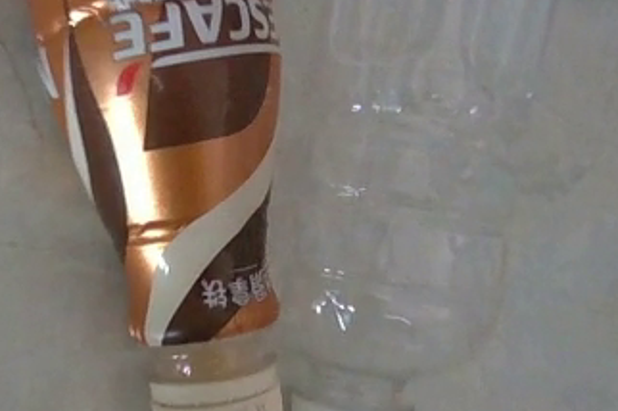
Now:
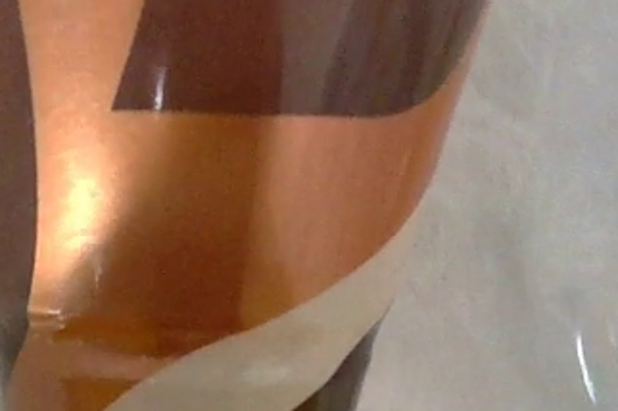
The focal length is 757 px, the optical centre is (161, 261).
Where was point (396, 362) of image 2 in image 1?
hidden
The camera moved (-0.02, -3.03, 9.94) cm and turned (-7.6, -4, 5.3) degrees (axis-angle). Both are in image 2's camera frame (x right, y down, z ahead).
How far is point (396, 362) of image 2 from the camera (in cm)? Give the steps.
In image 1: hidden, so can't triangulate
Depth by eye ≈ 11.3 cm
